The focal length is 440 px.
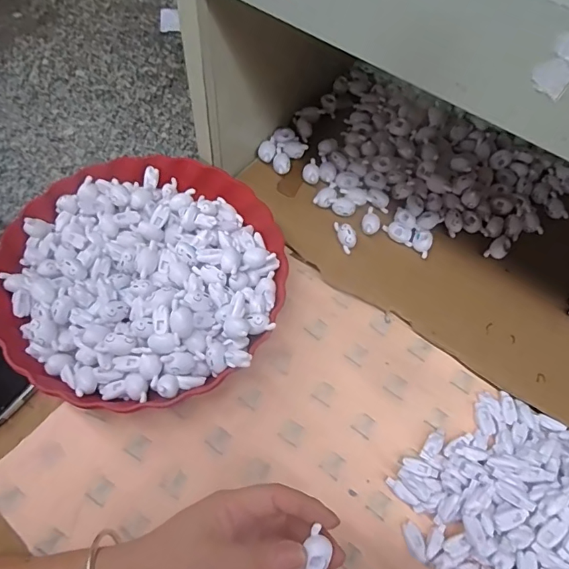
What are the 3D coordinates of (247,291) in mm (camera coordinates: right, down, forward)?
(-31, 7, 379)

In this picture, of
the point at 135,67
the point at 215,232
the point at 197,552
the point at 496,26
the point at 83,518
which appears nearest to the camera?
the point at 496,26

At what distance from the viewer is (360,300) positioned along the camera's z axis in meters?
0.426

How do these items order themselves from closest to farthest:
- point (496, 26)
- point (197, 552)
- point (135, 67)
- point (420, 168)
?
1. point (496, 26)
2. point (197, 552)
3. point (420, 168)
4. point (135, 67)

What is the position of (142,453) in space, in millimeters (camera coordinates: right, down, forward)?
(-115, 137, 352)

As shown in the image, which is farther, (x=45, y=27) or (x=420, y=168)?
(x=45, y=27)

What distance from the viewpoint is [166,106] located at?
554 mm

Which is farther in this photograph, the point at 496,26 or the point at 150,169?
the point at 150,169

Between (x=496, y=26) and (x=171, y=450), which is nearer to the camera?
(x=496, y=26)

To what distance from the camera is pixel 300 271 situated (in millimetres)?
442

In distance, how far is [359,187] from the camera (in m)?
0.470

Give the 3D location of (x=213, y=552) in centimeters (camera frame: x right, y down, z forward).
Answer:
(-4.1, 15.6, 25.0)

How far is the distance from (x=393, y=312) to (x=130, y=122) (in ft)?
1.242

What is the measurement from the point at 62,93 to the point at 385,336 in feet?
1.571

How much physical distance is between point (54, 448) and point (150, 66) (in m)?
0.474

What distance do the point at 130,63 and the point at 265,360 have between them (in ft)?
1.435

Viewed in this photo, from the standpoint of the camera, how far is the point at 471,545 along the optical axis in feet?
1.023

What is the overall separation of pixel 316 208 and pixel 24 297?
28.3 cm

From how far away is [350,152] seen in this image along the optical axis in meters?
0.492

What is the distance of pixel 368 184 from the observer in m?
0.475

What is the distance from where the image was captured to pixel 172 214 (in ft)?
1.386

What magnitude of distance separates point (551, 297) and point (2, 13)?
0.757 meters

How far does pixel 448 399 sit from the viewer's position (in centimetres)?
38.5
